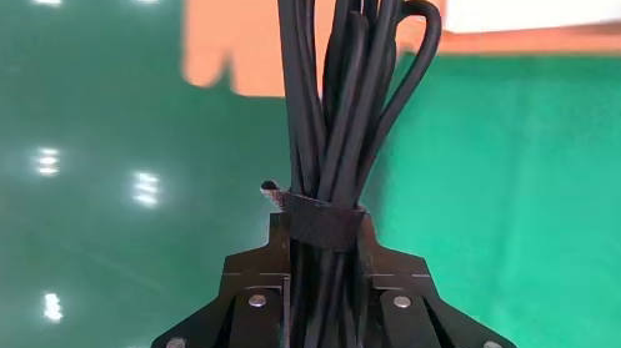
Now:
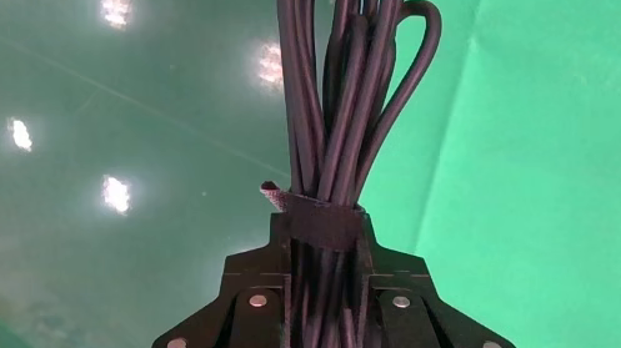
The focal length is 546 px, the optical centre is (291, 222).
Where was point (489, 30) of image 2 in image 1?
[522, 313]
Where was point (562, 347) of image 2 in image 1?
out of view
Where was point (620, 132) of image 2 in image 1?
out of view
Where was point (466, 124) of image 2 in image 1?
out of view
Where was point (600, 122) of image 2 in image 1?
out of view
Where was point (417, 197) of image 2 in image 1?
out of view
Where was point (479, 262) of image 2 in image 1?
out of view
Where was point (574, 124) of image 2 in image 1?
out of view
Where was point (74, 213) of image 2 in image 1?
out of view
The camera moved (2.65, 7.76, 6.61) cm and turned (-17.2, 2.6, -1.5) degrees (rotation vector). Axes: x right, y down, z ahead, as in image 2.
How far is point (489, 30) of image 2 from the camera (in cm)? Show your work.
Same point in image 1: (522, 313)
Lens distortion: small
Corrected for the turn = (522, 313) rotated by (17.2, -2.6, 1.5) degrees = (492, 153)
Disparity in y = 153 - 30 = 123 px
Pixels from centre = 153 - 222 = -69 px
Depth = (focal length × move down - pixels from centre × move ahead) / disparity = (546 × 7.76 - (-69) × 6.61) / 123 = (4236.96 - (-456.09)) / 123 = 4693.05 / 123 = 38.2 cm
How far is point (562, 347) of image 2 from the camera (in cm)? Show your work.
Same point in image 1: out of view, so can't triangulate
Depth by eye ≈ 42.1 cm
